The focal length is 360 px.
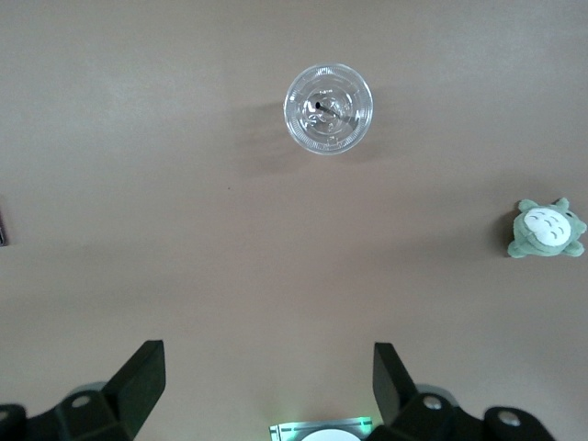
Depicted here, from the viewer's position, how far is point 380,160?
0.548 metres

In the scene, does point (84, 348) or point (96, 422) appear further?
point (84, 348)

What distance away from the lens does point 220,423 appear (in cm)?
68.0

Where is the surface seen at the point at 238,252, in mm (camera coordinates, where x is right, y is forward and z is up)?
(-96, 589, -50)

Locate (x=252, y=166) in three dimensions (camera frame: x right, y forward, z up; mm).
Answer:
(-68, 552, 86)

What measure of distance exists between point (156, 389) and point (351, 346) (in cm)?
53.7

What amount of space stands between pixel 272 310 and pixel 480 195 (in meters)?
0.390

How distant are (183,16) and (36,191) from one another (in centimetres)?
36.0

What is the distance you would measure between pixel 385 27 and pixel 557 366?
2.150ft

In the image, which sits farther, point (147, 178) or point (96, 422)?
point (147, 178)

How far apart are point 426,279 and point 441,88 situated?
304mm

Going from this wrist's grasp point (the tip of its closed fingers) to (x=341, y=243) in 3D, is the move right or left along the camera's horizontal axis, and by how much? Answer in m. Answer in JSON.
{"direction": "right", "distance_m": 0.084}

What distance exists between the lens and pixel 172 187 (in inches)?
22.13

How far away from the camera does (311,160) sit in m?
0.549

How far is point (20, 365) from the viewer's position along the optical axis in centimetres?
65.1

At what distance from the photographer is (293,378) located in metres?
0.651

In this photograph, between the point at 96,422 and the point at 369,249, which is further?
the point at 369,249

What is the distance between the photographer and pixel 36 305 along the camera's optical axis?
61.9 centimetres

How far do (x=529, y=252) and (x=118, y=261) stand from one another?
2.171 ft

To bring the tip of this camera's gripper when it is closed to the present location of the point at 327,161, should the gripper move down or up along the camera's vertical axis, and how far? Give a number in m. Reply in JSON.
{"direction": "up", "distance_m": 0.153}

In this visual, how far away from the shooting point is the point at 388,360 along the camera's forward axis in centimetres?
12.9

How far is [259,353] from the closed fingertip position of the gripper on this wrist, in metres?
0.510

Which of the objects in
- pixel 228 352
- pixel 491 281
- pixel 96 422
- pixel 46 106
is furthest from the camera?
pixel 228 352

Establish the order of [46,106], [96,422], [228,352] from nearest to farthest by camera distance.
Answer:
[96,422]
[46,106]
[228,352]

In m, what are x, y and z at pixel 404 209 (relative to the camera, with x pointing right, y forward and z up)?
(0.173, 0.567, 0.021)

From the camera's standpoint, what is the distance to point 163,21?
0.500 metres

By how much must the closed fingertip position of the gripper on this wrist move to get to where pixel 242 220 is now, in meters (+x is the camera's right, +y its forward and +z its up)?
(-0.077, 0.411, 0.061)
